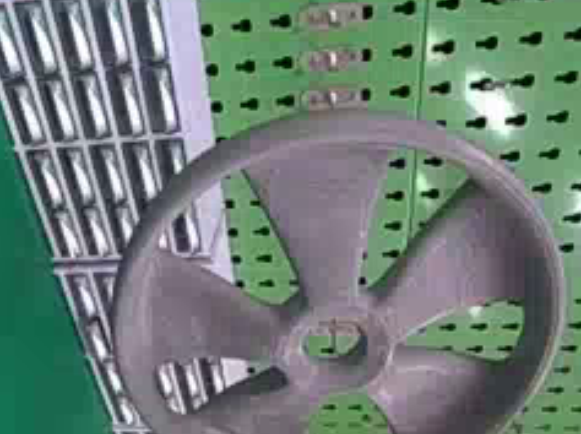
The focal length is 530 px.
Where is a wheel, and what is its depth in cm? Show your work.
Position in the image: (481, 258)
Opposite edges: (113, 309), (564, 297)
Size in pixels = √((564 - 113)² + (309 - 297)²) = 451 px
Physical size ≈ 27.5 cm
Depth = focal length · physical size / size in pixels = 530 · 27.5 / 451 = 32.3 cm
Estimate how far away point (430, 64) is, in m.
0.663
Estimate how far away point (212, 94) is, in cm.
72.4
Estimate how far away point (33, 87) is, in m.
0.592
